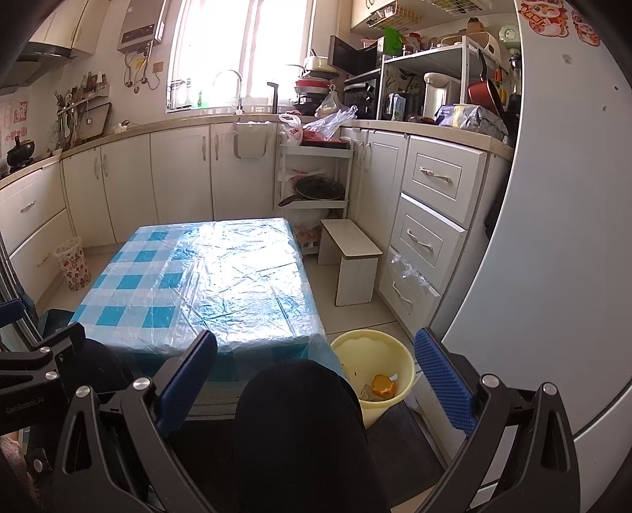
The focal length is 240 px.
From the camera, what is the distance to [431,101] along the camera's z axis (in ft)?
2.641

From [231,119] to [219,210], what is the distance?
0.534 metres

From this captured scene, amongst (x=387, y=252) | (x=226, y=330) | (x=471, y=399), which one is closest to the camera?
(x=471, y=399)

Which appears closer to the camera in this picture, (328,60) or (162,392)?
(162,392)

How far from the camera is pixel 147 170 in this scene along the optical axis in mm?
1076

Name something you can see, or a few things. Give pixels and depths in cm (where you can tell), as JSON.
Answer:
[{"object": "white fridge door", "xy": [553, 236]}, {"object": "yellow bucket", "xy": [375, 351], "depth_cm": 60.8}, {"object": "shelf cart", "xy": [312, 182], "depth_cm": 128.9}, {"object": "small white stool", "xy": [351, 257], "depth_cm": 94.1}]

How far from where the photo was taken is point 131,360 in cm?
27.4

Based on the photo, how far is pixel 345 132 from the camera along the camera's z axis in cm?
120.1

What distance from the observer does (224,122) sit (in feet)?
3.538

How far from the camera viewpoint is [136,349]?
0.279 meters

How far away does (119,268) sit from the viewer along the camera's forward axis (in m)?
0.448

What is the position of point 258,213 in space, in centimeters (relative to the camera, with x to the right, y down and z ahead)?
(-34.4, -30.7, 141.1)

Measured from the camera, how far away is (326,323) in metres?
0.970

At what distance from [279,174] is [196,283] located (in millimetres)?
919

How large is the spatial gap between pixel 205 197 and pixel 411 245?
112.9cm

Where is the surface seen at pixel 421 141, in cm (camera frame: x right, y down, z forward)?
(34.2, -40.0, 66.9)

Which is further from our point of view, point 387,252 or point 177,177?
point 177,177

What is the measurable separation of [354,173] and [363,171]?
0.094 metres
